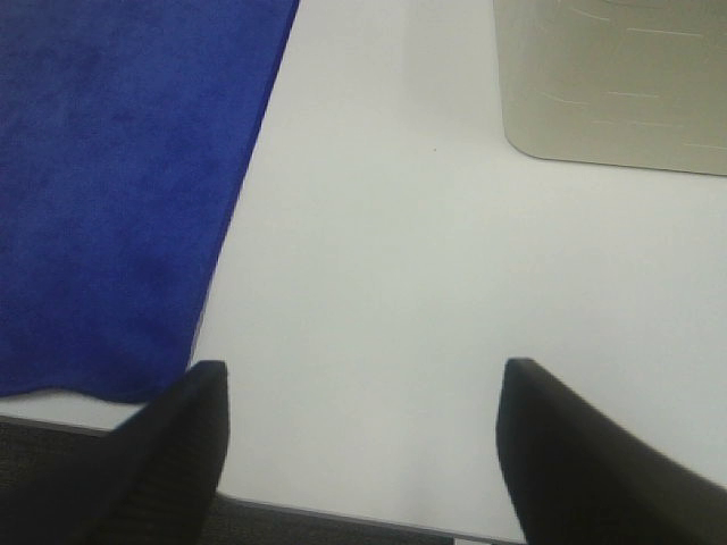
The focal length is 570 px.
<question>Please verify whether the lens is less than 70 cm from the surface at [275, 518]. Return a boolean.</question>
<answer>True</answer>
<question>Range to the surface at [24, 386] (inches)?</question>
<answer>About 13.1 in.</answer>
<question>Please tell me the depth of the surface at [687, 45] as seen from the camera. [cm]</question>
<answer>About 32.2 cm.</answer>
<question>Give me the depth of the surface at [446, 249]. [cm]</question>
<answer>About 37.8 cm.</answer>
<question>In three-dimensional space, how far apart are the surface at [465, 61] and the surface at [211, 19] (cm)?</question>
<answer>About 23.3 cm.</answer>
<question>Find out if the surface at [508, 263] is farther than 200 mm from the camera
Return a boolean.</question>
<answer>True</answer>
